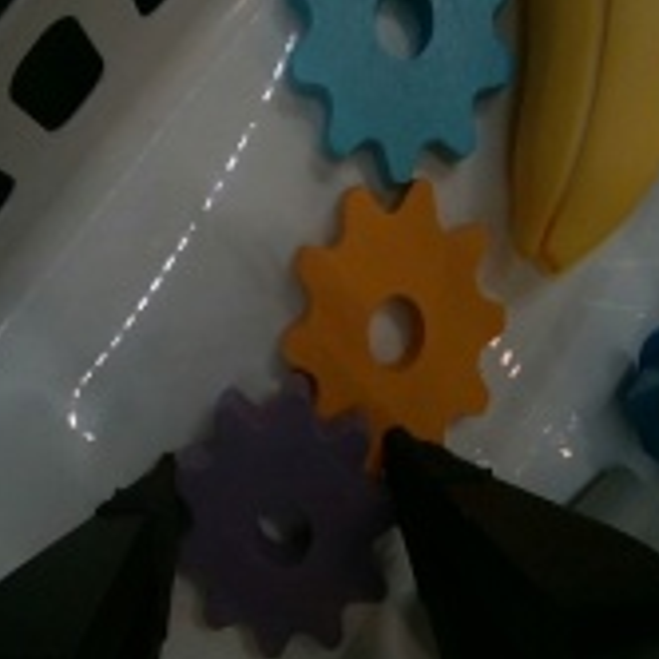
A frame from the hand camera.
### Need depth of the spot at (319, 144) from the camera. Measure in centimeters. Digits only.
15.1

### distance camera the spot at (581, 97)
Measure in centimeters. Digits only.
13.7

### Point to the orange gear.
(387, 307)

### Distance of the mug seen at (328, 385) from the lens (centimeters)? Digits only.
No mug in this image

